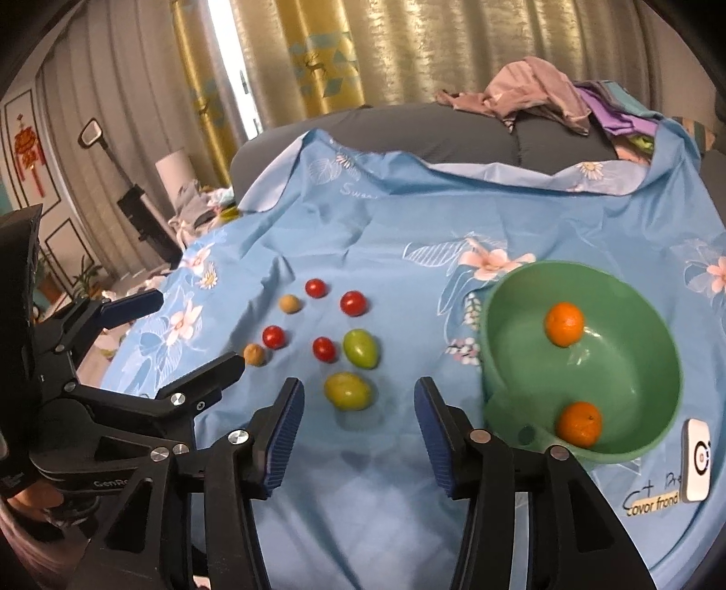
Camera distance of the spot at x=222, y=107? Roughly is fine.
82 cm
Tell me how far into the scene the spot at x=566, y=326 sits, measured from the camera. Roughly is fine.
22 cm
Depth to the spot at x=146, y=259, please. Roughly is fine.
150 cm
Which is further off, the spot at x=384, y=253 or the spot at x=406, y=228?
The spot at x=406, y=228
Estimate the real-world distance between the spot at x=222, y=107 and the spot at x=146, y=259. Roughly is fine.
124 cm
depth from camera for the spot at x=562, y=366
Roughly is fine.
23 cm
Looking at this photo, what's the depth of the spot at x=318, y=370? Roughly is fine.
29 cm
